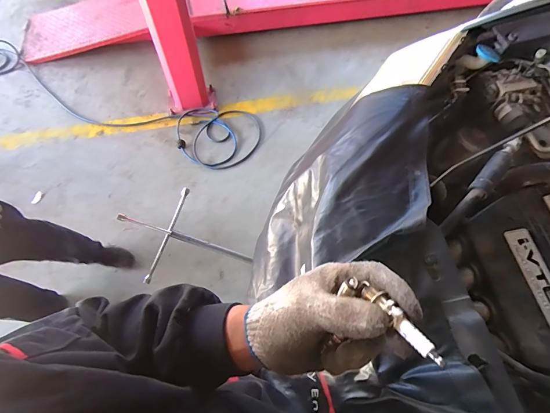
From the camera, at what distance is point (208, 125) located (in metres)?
2.239

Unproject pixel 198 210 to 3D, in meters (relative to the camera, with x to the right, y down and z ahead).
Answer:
(-0.456, 0.026, 1.958)

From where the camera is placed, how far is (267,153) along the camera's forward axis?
214.4 cm

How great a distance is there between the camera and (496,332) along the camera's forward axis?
2.276 ft

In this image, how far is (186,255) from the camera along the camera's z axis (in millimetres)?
1746

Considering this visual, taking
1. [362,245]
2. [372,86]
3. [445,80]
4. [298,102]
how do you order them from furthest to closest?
[298,102] > [372,86] > [445,80] > [362,245]

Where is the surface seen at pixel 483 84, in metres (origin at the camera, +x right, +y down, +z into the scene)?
(0.538, -0.313, 0.851)

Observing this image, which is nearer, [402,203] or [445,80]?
[402,203]

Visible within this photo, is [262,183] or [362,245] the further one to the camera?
[262,183]

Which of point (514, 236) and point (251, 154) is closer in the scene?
point (514, 236)

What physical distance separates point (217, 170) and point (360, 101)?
4.520 feet

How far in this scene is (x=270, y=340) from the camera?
0.897 feet

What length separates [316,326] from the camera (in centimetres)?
25.2

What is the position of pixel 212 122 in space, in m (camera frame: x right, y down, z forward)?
(-0.429, -0.572, 2.252)

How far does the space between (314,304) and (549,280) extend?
0.714 metres

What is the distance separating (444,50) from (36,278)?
6.398ft

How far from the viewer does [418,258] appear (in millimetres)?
628

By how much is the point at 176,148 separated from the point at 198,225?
2.037 feet

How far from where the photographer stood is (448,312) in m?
0.605

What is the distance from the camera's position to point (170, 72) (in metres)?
2.090

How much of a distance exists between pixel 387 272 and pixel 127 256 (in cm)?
173.1

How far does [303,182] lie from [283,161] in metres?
1.268

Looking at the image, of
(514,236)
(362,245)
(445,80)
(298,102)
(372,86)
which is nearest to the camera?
(362,245)
